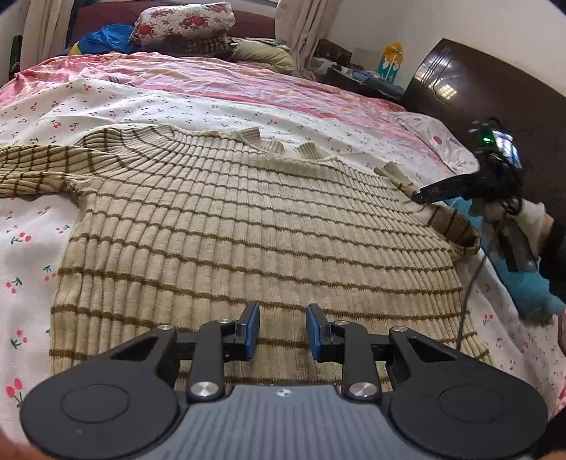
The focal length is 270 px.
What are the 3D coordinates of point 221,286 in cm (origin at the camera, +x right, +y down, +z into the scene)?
(-4.1, 3.7, 17.4)

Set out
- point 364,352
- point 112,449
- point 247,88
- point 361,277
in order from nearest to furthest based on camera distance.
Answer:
1. point 112,449
2. point 364,352
3. point 361,277
4. point 247,88

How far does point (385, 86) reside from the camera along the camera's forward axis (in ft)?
4.585

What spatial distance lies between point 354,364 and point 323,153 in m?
0.361

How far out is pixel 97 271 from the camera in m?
0.140

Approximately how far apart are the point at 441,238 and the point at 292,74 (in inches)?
60.69

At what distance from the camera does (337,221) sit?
277 mm

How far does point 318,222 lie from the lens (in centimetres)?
26.3

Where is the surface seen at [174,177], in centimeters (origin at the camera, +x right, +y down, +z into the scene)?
(-10.7, -5.3, 25.0)

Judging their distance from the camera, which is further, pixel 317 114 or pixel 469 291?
pixel 317 114

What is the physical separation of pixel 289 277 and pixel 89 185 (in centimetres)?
18.9

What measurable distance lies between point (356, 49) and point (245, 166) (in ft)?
7.628

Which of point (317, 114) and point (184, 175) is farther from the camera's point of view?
point (317, 114)

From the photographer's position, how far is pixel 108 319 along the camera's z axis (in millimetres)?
126

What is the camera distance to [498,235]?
0.255m

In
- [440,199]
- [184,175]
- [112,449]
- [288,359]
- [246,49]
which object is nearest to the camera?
[112,449]

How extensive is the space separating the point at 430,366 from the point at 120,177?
0.849 feet

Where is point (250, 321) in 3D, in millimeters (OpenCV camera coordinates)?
(-15, 42, 119)

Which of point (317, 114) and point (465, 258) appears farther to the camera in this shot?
point (317, 114)

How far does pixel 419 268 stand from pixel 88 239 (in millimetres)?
301

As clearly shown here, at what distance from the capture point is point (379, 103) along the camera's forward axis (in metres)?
1.224

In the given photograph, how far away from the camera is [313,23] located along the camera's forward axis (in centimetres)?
164.9

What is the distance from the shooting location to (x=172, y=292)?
0.156 m
